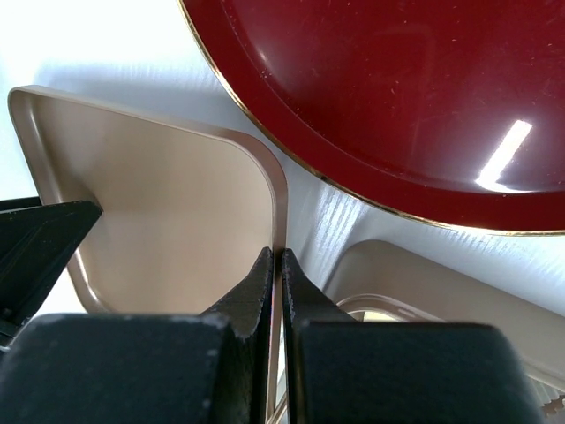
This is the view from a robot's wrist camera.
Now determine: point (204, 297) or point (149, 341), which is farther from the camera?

point (204, 297)

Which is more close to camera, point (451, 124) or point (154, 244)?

point (451, 124)

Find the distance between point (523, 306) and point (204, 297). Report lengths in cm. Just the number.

17.8

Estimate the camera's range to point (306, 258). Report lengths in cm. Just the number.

21.6

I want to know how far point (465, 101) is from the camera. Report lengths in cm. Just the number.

15.5

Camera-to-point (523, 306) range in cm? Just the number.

18.3

